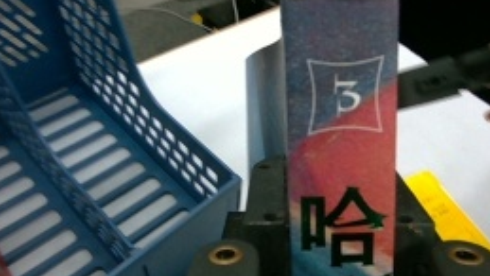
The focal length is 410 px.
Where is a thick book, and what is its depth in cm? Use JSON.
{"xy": [341, 21], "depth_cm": 6.5}
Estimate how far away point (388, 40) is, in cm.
6.6
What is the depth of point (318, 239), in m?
0.072
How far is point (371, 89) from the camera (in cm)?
6.8
